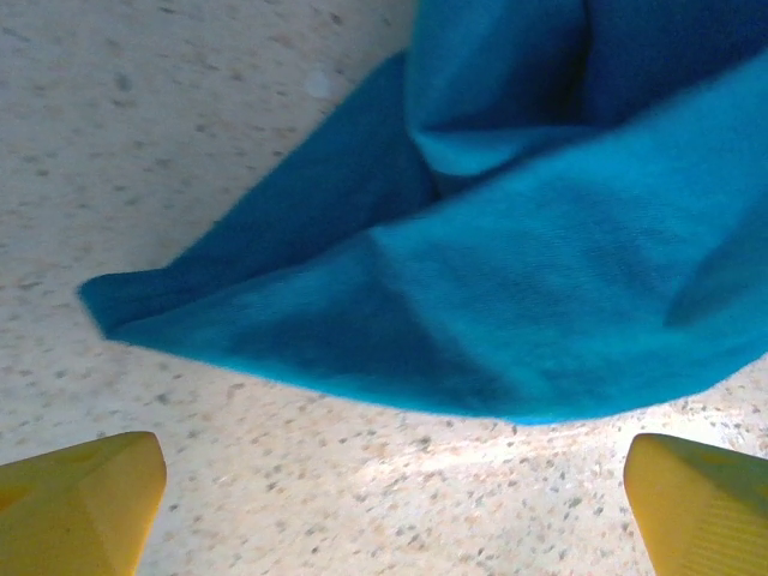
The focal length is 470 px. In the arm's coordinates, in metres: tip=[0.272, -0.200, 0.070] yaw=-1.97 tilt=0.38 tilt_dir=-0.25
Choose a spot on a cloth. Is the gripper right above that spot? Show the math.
Cloth: pixel (519, 233)
Where the gripper would land: (397, 406)
Offset right in the image ≈ 0.025 m
Offset up in the image ≈ 0.045 m
Image right, in the arm's axes = (cos(yaw), sin(yaw)) = (cos(-1.97), sin(-1.97)) = (-0.389, -0.921)
Image up, in the arm's axes = (-sin(yaw), cos(yaw)) = (0.921, -0.389)
Move = offset right × image right + offset up × image up = 0.025 × (-0.389, -0.921) + 0.045 × (0.921, -0.389) = (0.032, -0.041) m
New position = tip + move = (0.272, -0.200) + (0.032, -0.041) = (0.304, -0.241) m
Distance to move = √(0.032² + (-0.041)²) = 0.052 m
Lined up (within 0.02 m)? 0.052 ≥ 0.02, so no
